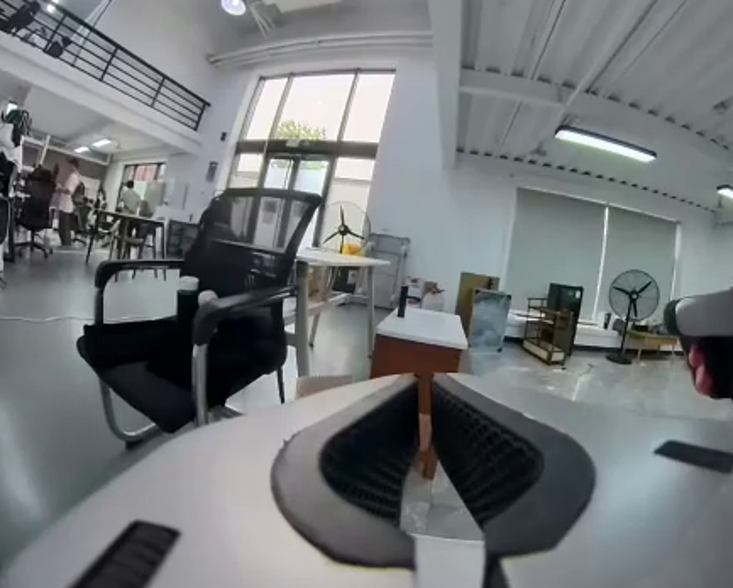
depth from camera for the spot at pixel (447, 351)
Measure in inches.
~42.4 in

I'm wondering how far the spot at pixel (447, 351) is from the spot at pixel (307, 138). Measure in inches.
~194.4 in

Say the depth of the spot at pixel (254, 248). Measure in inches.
~33.4 in

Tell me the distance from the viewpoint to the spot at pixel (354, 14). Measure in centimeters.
~318.4 cm

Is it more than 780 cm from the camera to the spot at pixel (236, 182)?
nope

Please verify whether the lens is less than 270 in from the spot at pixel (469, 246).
yep

